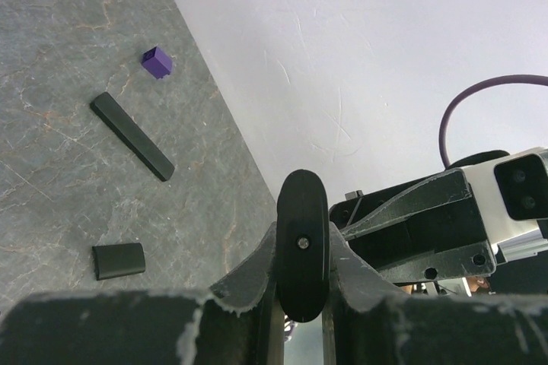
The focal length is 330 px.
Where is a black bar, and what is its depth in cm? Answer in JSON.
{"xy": [104, 106], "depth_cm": 45.1}
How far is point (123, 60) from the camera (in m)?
0.533
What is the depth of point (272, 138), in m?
0.886
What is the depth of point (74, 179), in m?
0.385
